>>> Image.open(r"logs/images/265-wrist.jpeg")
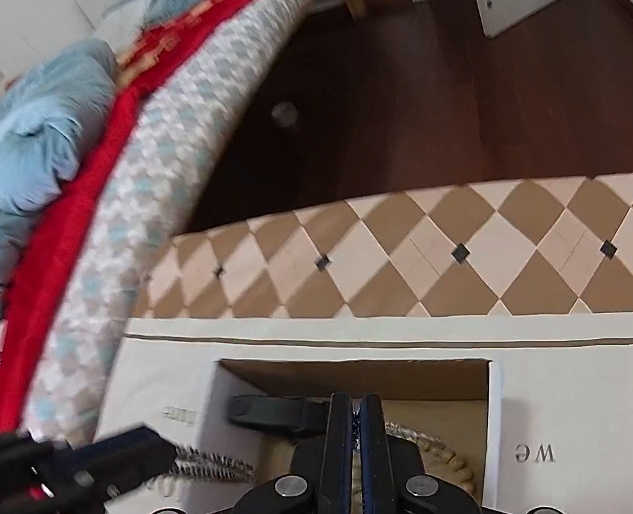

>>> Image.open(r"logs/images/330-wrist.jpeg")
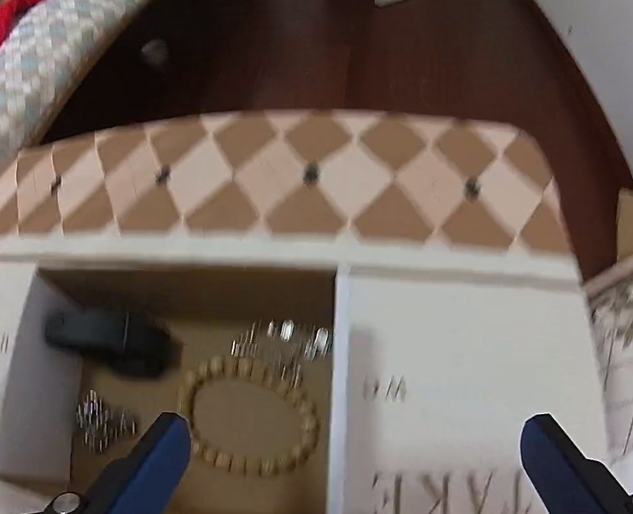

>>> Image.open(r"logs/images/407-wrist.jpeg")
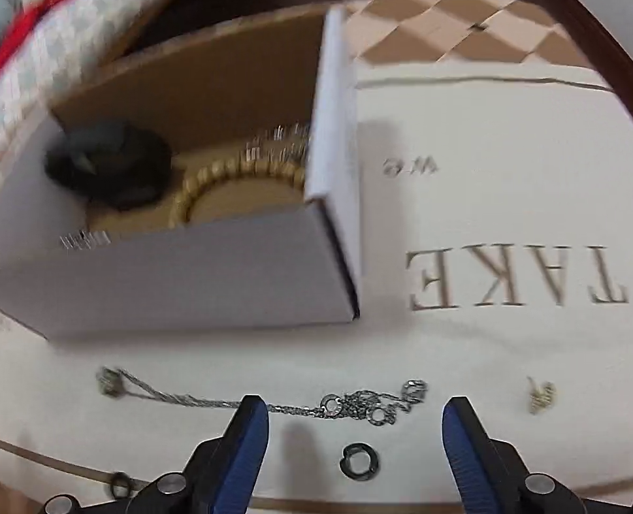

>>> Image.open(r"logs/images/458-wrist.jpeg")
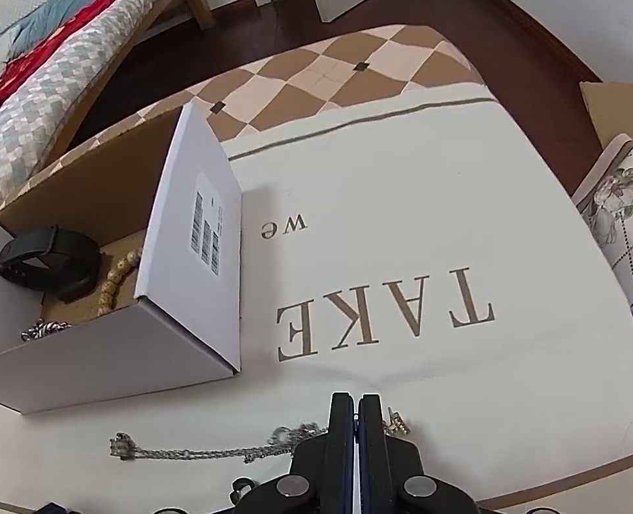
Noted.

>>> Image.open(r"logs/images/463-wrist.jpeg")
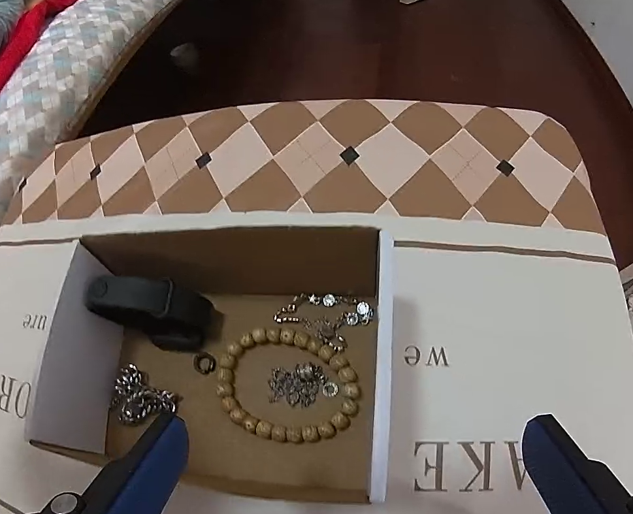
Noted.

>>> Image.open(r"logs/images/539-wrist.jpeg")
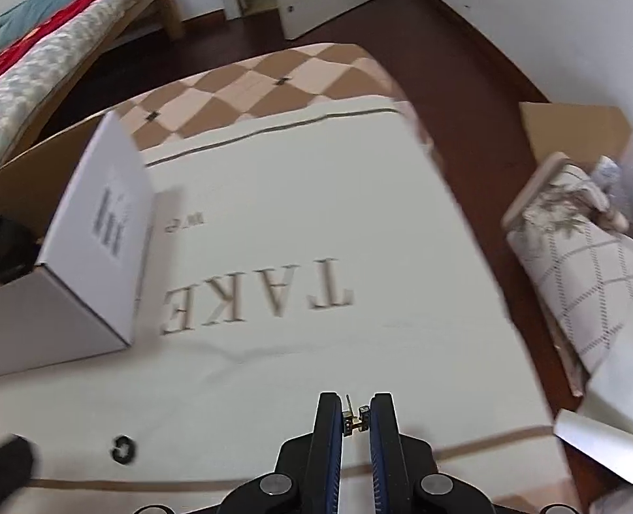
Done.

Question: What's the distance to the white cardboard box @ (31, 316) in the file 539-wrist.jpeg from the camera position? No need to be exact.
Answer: It's roughly 154 millimetres from the lens.

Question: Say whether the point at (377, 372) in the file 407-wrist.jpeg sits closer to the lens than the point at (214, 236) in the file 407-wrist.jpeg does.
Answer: no

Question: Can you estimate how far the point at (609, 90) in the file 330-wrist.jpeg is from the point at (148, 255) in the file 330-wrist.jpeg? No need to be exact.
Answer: Looks like 1211 millimetres.

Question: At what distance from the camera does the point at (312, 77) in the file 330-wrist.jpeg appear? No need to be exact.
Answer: The point at (312, 77) in the file 330-wrist.jpeg sits about 1068 millimetres away.

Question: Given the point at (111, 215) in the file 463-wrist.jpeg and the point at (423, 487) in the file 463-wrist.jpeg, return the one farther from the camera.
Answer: Farther: the point at (111, 215) in the file 463-wrist.jpeg

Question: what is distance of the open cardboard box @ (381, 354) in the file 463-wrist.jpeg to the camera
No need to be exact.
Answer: About 154 millimetres from the camera.

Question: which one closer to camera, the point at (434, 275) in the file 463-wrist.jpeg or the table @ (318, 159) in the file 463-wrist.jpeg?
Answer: The point at (434, 275) in the file 463-wrist.jpeg is closer to the camera.

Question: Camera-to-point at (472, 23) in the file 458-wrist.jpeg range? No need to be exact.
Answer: Approximately 1182 millimetres.

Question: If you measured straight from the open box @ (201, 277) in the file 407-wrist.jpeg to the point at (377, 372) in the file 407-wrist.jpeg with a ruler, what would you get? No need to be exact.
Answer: Around 71 millimetres.

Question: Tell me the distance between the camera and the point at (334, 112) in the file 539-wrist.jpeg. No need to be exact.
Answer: Roughly 279 millimetres from the viewpoint.

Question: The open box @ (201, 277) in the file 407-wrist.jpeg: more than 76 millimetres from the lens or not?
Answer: yes

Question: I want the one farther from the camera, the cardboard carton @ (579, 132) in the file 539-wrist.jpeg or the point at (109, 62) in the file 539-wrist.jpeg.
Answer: The point at (109, 62) in the file 539-wrist.jpeg.

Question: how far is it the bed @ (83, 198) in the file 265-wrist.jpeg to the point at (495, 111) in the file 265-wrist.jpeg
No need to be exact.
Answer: About 1034 millimetres, straight-line.

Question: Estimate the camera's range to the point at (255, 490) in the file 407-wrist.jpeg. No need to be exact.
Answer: The camera is 127 millimetres from the point at (255, 490) in the file 407-wrist.jpeg.

